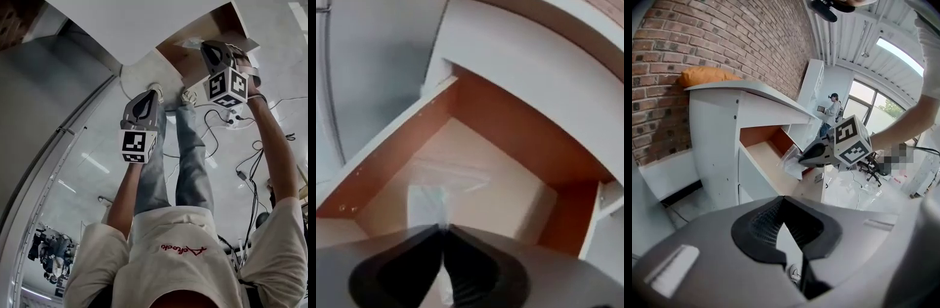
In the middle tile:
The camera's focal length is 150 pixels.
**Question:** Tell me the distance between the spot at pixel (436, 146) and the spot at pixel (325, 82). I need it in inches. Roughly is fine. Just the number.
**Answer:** 13

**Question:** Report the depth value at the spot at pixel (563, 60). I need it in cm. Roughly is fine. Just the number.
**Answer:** 12

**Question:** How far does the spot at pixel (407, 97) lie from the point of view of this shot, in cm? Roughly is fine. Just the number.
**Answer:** 67

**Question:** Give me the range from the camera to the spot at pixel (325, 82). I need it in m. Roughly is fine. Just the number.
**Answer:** 0.24

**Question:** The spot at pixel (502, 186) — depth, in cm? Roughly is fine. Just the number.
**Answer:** 27

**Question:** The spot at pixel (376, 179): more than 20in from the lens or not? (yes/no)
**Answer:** No.

